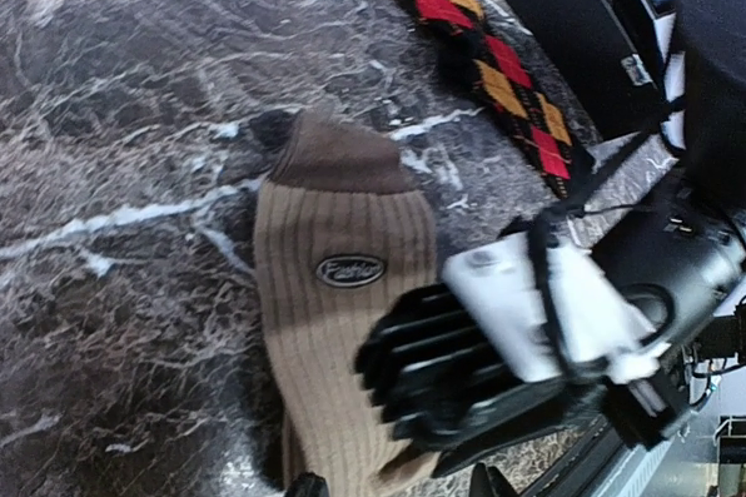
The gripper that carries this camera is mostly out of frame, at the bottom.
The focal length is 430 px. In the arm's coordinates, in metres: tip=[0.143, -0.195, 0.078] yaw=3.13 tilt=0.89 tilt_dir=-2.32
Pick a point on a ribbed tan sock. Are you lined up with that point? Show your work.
Ribbed tan sock: pixel (329, 372)
Going straight down, the gripper lands at: (280, 437)
Error right in the picture ~ 0.012 m
Error up in the picture ~ 0.026 m
Picture right, in the arm's axes = (cos(yaw), sin(yaw)) = (cos(3.13), sin(3.13)) = (-1.000, 0.012)
Picture up, in the arm's axes = (-sin(yaw), cos(yaw)) = (-0.012, -1.000)
Move = error right * picture right + error up * picture up = 0.012 * (-1.000, 0.012) + 0.026 * (-0.012, -1.000) = (-0.012, -0.026) m
Target = tip + move = (0.143, -0.195) + (-0.012, -0.026) = (0.131, -0.221) m
Distance to move = sqrt((-0.012)**2 + (-0.026)**2) = 0.029 m
Lined up (within 0.02 m)? 0.029 >= 0.02, so no
